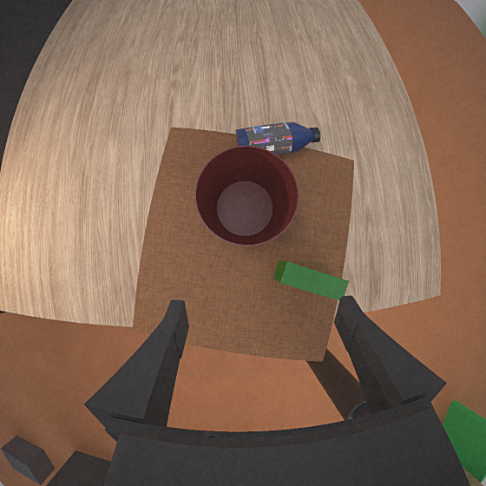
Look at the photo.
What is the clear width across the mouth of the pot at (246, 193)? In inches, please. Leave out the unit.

6

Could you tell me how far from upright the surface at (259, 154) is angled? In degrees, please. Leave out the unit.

5

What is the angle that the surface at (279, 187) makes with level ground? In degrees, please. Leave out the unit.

77

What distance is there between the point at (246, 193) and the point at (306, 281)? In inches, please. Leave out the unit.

8

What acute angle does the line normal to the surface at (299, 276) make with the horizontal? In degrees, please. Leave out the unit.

90

